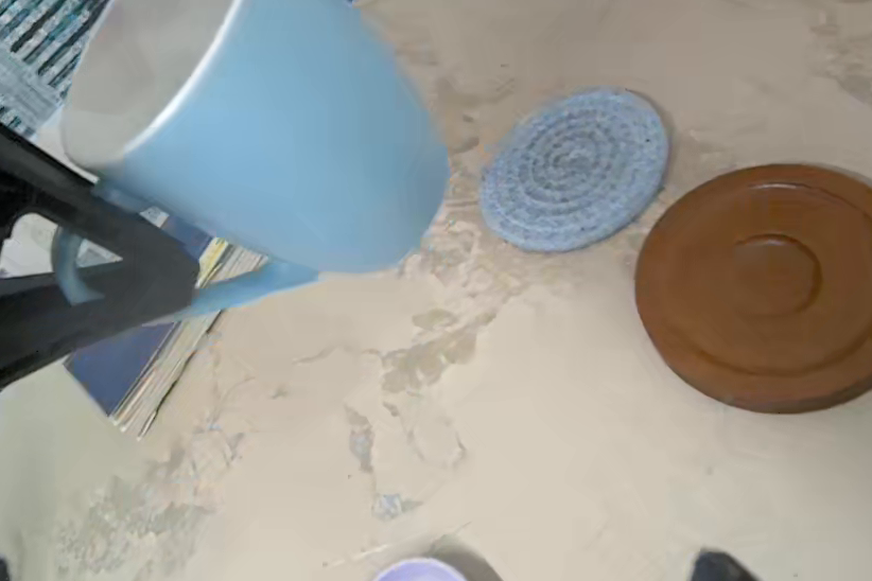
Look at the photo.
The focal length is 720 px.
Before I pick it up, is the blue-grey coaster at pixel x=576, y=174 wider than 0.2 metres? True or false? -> false
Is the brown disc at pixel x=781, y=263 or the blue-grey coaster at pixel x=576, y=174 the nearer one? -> the brown disc
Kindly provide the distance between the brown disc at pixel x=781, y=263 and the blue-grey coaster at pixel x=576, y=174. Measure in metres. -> about 0.115 metres
